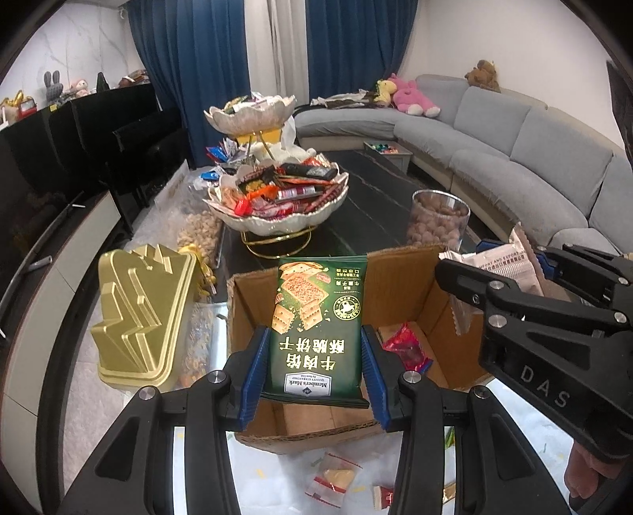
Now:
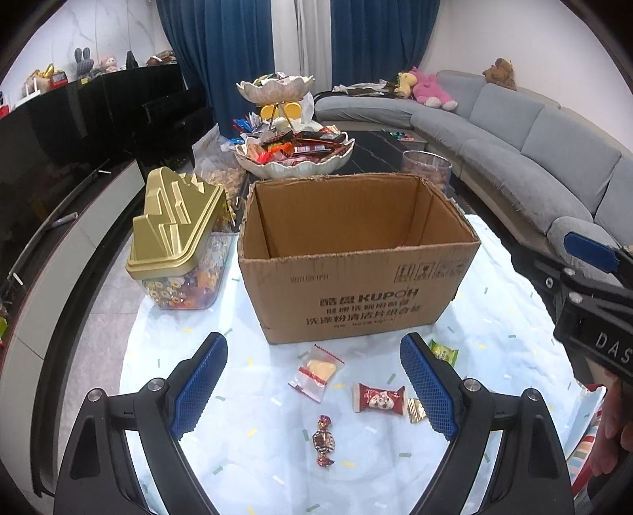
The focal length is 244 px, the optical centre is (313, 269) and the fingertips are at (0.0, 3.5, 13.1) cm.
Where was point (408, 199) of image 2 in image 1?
[427, 274]
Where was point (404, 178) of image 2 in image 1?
[425, 250]
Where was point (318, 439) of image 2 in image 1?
out of view
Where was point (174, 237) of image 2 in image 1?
[143, 350]
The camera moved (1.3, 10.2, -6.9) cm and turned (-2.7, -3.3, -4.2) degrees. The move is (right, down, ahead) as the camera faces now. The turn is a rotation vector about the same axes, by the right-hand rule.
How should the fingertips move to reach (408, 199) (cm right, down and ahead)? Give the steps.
Same point in image 1: (427, 274)
Lens distortion: too large to triangulate
Depth ~ 32.0 cm
Right of the camera ~ 13.6 cm
Down from the camera ~ -10.0 cm
Offset = (right, down, depth) - fingertips = (13.6, -10.0, 32.0) - (0.0, 3.5, 13.1) = (13.6, -13.5, 18.9) cm
Would closing now pinch that exact spot? no
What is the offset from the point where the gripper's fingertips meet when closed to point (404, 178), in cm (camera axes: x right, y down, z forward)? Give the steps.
Same point in image 1: (425, 250)
Lens distortion: too large to triangulate
Depth ~ 29.7 cm
Right of the camera ~ 12.3 cm
Down from the camera ~ -12.3 cm
Offset = (right, down, depth) - fingertips = (12.3, -12.3, 29.7) - (0.0, 3.5, 13.1) = (12.3, -15.8, 16.6) cm
Would closing now pinch that exact spot? no
